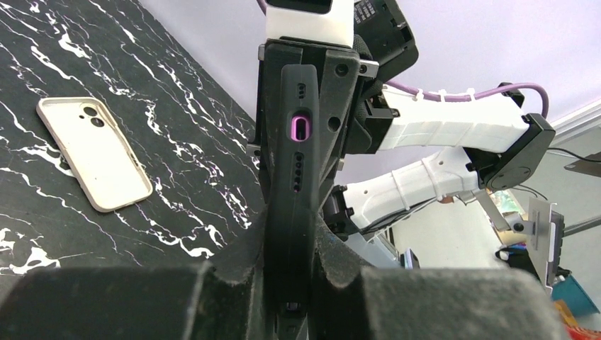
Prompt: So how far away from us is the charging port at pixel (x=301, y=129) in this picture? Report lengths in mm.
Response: 91 millimeters

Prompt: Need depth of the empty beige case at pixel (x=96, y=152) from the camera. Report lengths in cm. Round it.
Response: 37 centimeters

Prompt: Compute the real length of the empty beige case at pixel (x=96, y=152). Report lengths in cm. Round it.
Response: 15 centimeters

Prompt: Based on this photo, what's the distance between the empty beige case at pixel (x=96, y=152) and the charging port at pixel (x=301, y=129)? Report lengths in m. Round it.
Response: 0.37 meters

